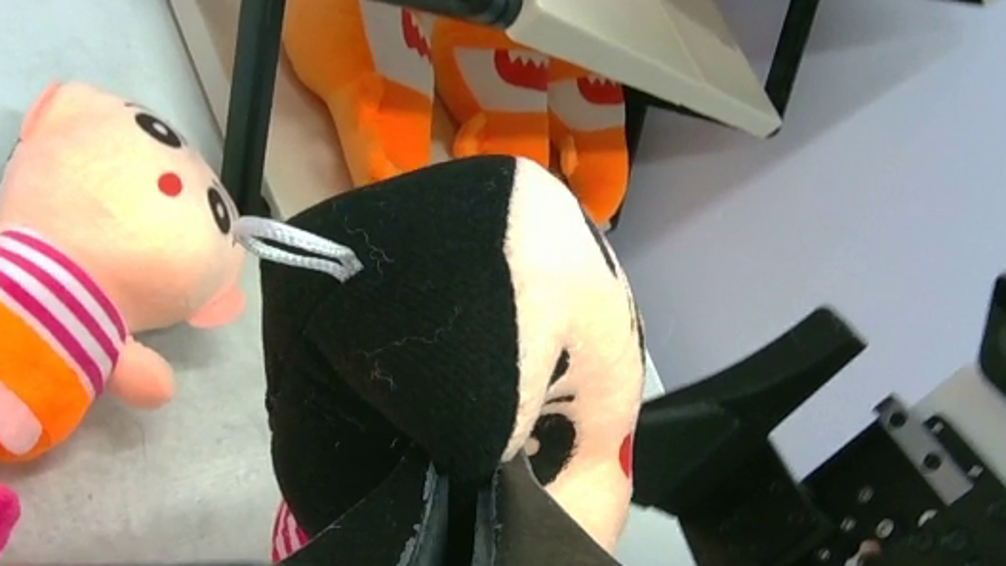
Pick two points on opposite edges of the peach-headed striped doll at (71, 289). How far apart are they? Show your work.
Real size ≈ 15.2 cm
Edge pixels: (71, 82), (71, 431)
Size in pixels = 431 - 82 = 349 px
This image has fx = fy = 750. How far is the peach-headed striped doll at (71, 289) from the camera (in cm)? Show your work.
Distance from the camera = focal length * real size / size in pixels = 750 * 15.2 / 349 = 32.7 cm
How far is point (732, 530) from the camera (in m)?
0.272
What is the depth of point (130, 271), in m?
0.307
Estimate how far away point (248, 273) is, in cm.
45.4
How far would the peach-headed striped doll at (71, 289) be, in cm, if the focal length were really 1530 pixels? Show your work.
Distance from the camera = focal length * real size / size in pixels = 1530 * 15.2 / 349 = 66.6 cm
